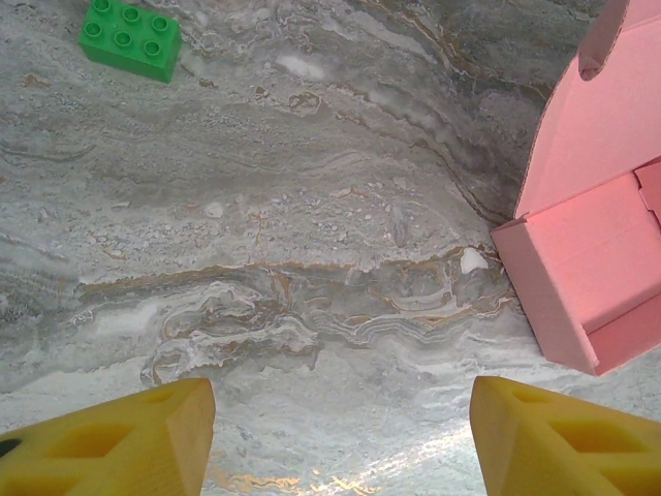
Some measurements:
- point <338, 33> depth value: 28 centimeters
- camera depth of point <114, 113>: 25 centimeters
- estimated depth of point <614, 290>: 31 centimeters
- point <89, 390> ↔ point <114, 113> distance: 16 centimeters
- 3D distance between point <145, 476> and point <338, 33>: 29 centimeters
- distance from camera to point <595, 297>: 31 centimeters
